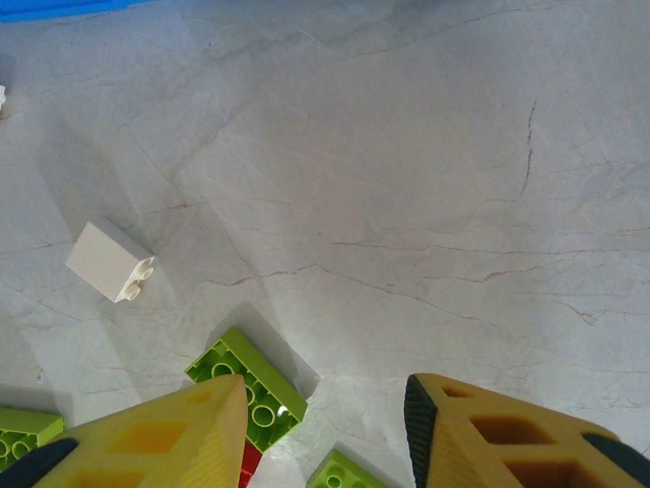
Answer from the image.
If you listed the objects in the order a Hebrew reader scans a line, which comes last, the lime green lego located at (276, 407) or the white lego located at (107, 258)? The white lego
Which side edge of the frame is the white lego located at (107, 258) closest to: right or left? Left
